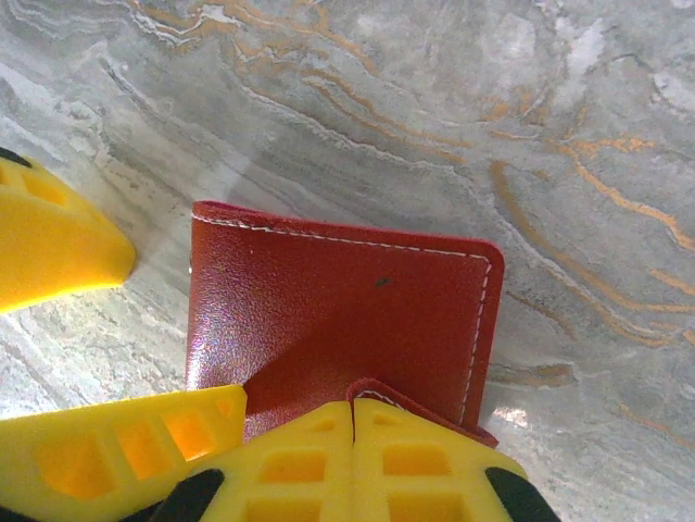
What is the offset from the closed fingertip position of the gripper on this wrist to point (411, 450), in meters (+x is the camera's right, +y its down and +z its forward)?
(0.009, -0.003, -0.022)

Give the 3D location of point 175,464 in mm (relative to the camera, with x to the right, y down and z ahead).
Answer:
(-31, 36, 74)

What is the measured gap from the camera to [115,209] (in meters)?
0.129

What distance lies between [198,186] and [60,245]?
0.040 m

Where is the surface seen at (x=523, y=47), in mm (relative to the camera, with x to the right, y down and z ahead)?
(36, -44, 86)

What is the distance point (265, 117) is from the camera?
0.107 meters

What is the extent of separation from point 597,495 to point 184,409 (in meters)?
0.099

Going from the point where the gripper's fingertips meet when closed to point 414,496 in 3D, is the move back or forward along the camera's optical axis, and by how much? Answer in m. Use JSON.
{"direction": "back", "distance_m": 0.035}

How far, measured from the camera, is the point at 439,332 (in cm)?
9.3

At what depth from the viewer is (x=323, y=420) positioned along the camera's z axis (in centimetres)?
8.1

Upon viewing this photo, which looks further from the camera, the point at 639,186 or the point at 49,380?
the point at 49,380

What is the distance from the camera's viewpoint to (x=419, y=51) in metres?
0.093

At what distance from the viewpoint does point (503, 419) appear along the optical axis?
0.344 feet

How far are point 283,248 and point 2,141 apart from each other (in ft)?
0.363

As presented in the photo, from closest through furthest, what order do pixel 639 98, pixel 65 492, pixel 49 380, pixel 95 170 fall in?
pixel 65 492 → pixel 639 98 → pixel 95 170 → pixel 49 380

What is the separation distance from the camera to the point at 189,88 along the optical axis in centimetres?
11.2

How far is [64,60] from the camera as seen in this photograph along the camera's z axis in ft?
0.402

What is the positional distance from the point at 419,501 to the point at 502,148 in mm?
71

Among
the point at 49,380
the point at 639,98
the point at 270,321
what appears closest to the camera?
the point at 639,98

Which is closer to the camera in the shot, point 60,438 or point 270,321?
point 60,438

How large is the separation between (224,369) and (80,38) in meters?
0.102

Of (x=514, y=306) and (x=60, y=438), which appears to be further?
(x=514, y=306)

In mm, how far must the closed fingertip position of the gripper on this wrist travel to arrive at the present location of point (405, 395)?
13

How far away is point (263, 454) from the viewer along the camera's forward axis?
7.0 cm

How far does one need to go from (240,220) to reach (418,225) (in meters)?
0.043

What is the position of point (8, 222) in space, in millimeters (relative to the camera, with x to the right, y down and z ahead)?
(-82, -9, 101)

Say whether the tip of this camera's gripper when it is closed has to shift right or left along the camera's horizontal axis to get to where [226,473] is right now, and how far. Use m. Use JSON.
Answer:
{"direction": "left", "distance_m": 0.020}
